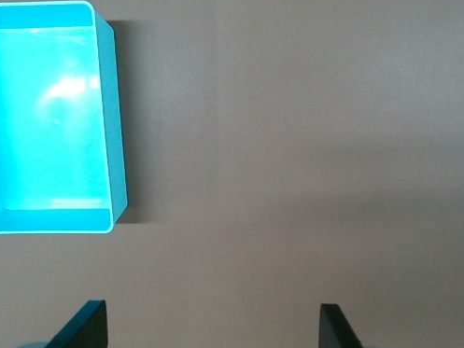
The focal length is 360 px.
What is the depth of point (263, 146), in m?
0.607
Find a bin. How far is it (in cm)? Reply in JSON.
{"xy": [116, 147], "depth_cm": 57.7}
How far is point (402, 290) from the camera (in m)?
0.659
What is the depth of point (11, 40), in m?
0.579
